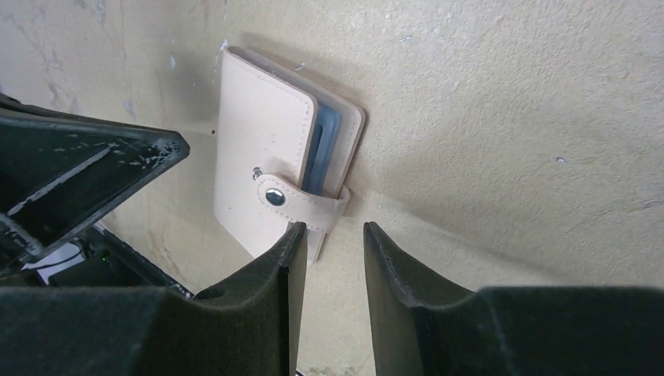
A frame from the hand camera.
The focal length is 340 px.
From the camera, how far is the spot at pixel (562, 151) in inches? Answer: From the viewpoint of this photo, the spot at pixel (562, 151) is 4.5 inches away.
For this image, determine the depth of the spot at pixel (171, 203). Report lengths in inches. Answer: Along the camera's viewing axis, the spot at pixel (171, 203) is 11.5 inches out.
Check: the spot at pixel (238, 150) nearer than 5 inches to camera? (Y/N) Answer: N
